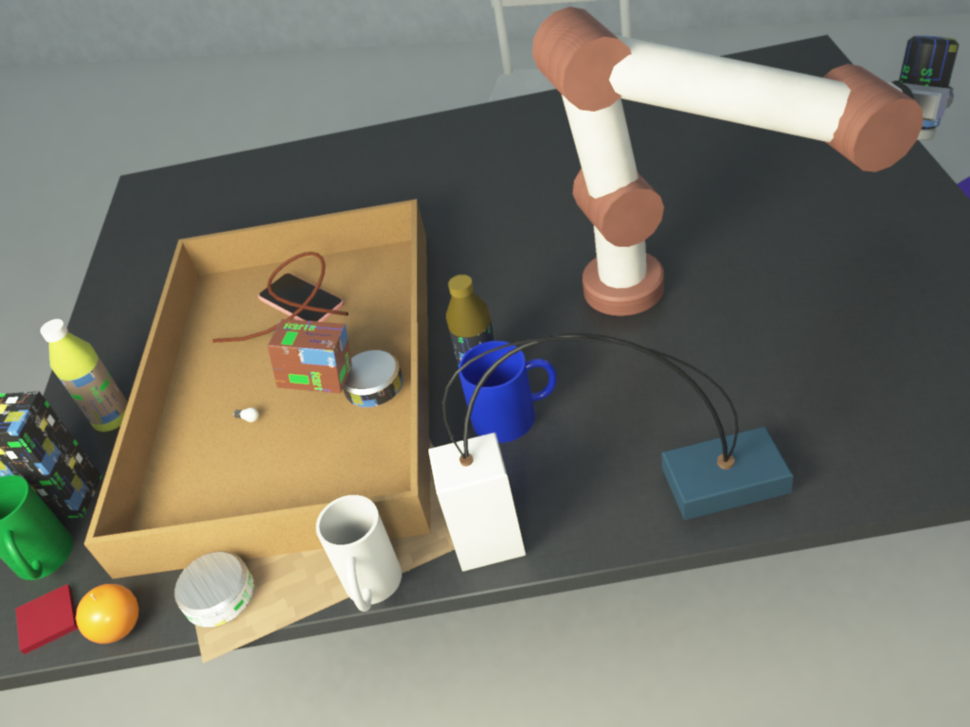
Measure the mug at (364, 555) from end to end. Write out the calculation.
True size ≈ 12.9 cm
Endpoints: (336, 500), (386, 598)
Apparent size = √((386 − 336)² + (598 − 500)²) = 110 px
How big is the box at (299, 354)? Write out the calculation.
True size ≈ 10.8 cm
Endpoints: (269, 352), (351, 359)
Apparent size = √((351 − 269)² + (359 − 352)²) = 82 px
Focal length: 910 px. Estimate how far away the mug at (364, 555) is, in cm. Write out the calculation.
Depth = focal length × true size / apparent size = 910 × 12.9 / 110 = 106.7 cm
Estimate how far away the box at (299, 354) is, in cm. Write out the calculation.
Depth = focal length × true size / apparent size = 910 × 10.8 / 82 = 119.9 cm
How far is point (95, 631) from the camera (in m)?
1.020
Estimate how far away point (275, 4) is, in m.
4.224
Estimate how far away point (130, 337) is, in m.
1.461
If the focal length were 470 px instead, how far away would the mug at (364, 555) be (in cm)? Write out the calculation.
Depth = focal length × true size / apparent size = 470 × 12.9 / 110 = 55.1 cm
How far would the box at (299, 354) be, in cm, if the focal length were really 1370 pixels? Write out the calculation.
Depth = focal length × true size / apparent size = 1370 × 10.8 / 82 = 180.4 cm
